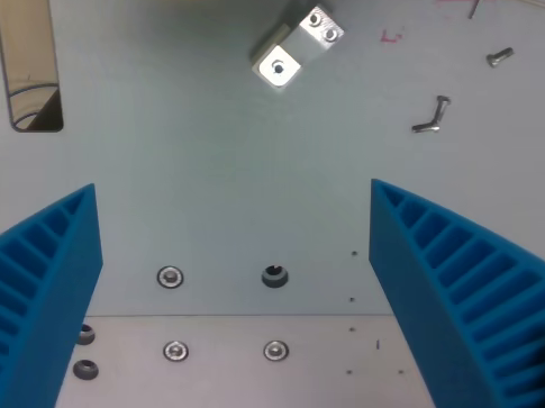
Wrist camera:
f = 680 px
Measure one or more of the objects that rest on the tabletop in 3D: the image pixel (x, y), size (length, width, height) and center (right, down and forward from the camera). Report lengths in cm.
1. silver metal bracket: [287, 52], [5.0, 2.4, 3.0], [1.2, -8.9, 37.5] cm

